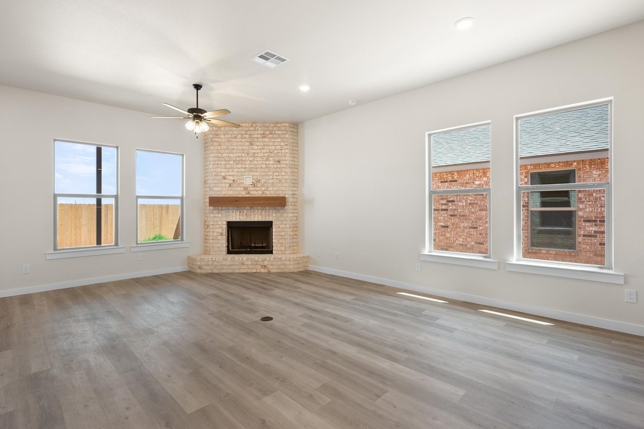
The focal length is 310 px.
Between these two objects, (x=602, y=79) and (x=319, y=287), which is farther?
(x=319, y=287)

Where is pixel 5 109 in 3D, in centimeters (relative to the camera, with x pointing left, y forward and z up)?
(461, 462, 154)

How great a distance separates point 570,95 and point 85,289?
23.4 ft

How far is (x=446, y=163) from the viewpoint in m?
4.53

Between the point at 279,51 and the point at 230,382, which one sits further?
the point at 279,51

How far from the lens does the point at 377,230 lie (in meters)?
5.28

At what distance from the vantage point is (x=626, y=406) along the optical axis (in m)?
1.95

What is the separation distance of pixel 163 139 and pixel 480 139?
18.5ft

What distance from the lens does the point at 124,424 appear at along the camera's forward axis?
182 centimetres

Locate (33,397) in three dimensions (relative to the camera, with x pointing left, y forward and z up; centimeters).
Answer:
(192, 211, -122)

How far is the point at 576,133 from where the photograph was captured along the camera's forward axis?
345 cm

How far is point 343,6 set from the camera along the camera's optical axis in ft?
9.28

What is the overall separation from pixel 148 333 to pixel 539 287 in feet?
14.1

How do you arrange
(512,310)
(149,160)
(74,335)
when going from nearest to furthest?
(74,335), (512,310), (149,160)

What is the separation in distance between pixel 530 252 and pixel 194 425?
3.88m

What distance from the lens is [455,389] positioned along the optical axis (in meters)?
2.14

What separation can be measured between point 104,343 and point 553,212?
493cm

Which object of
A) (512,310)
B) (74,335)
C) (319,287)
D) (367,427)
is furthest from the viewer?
(319,287)

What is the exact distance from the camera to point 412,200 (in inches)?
188

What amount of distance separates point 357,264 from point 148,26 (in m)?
4.41

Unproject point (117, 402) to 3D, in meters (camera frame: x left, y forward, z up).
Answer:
(1.32, 2.04, -1.22)

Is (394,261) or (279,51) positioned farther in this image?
(394,261)

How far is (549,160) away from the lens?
3621mm
